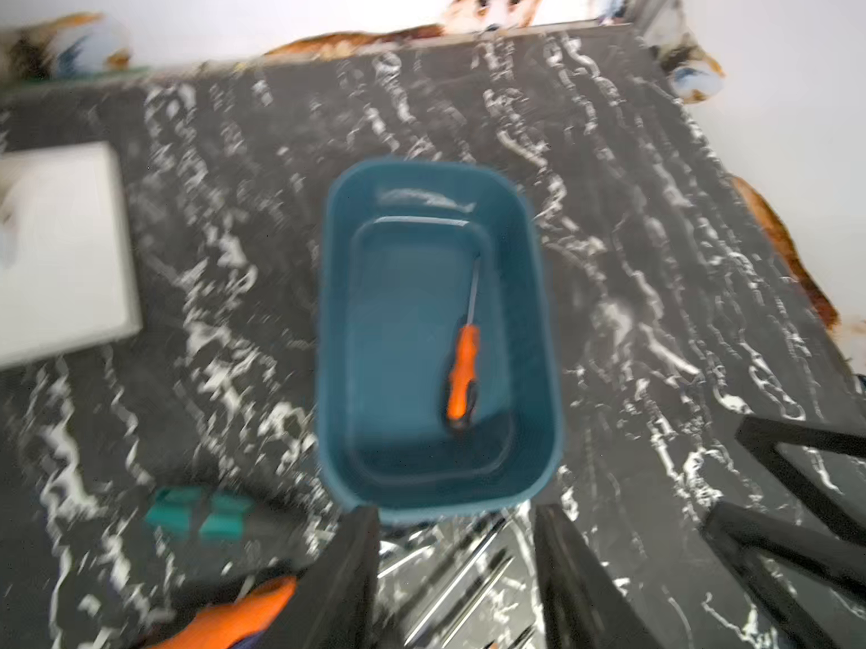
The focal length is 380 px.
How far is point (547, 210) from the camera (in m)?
0.402
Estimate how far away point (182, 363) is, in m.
0.281
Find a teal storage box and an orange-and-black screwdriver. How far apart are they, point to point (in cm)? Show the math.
Teal storage box: at (413, 216), depth ≈ 35.8 cm
Orange-and-black screwdriver: at (462, 376), depth ≈ 31.5 cm
Offset across the image ≈ 14.2 cm
Depth offset = 35.8 − 31.5 = 4.3 cm
Distance = √(offset across the image² + depth offset²) = √(14.2² + 4.3²) = 14.8 cm
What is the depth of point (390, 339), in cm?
32.0
